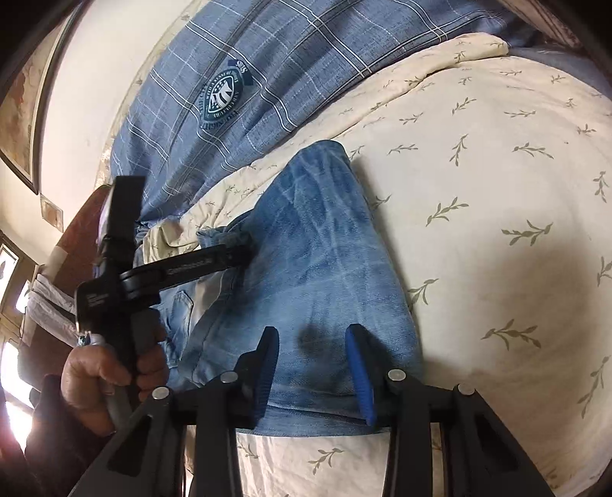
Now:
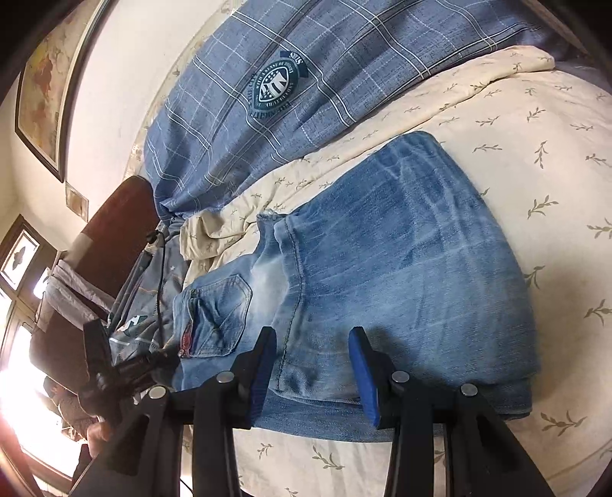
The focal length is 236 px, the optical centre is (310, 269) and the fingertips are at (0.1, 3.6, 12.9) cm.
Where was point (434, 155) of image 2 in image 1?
[325, 171]
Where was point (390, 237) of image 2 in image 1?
[292, 258]
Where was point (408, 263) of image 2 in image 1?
[302, 282]
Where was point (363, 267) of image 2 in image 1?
[269, 282]
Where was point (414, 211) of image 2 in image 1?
[309, 234]
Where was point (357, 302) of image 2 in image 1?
[262, 314]
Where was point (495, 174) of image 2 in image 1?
[403, 178]
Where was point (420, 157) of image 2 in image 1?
[312, 176]
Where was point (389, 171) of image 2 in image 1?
[287, 195]
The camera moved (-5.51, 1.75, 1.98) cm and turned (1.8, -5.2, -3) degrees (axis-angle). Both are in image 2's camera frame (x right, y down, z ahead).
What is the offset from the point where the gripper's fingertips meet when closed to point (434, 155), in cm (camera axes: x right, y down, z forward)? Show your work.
Match in image 1: (325, 171)
Lens distortion: too large to triangulate
Depth ≈ 12.9 cm
Right of the camera ≈ 8.4 cm
Down from the camera ≈ -7.7 cm
Offset = (right, down, depth) - fingertips = (8.4, -7.7, 12.9) - (0.1, 3.6, 12.9) = (8.3, -11.3, 0.0) cm
Would closing now pinch that exact spot? no
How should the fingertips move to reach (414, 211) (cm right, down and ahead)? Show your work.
Match in image 1: (309, 234)
Lens distortion: too large to triangulate
Depth ≈ 13.0 cm
Right of the camera ≈ 6.4 cm
Down from the camera ≈ -3.5 cm
Offset = (right, down, depth) - fingertips = (6.4, -3.5, 13.0) - (0.1, 3.6, 12.9) = (6.3, -7.1, 0.1) cm
Would closing now pinch that exact spot? no
